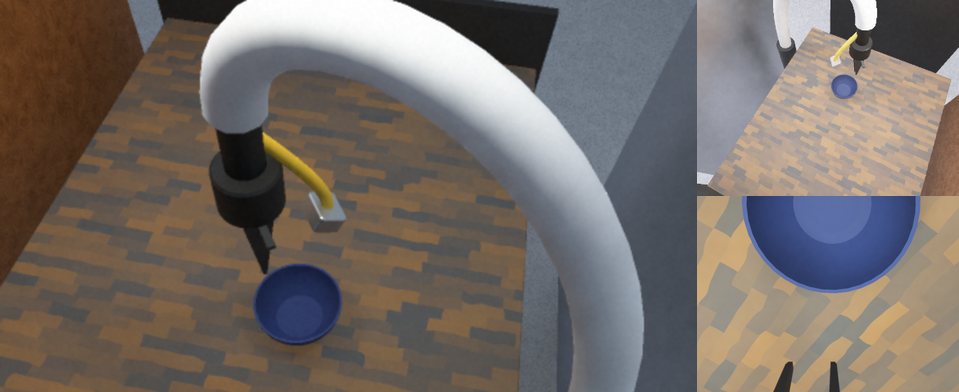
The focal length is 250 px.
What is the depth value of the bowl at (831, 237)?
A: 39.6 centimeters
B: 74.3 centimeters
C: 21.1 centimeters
C
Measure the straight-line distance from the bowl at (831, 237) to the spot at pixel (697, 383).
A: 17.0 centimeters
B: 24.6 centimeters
B
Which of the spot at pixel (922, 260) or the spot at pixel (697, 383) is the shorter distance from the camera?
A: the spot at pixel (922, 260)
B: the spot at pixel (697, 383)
A
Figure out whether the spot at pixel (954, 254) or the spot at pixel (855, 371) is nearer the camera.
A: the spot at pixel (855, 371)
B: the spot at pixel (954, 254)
B
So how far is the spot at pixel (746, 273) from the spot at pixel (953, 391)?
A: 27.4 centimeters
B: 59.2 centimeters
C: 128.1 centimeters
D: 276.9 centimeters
A
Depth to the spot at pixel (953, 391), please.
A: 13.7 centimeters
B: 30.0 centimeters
B
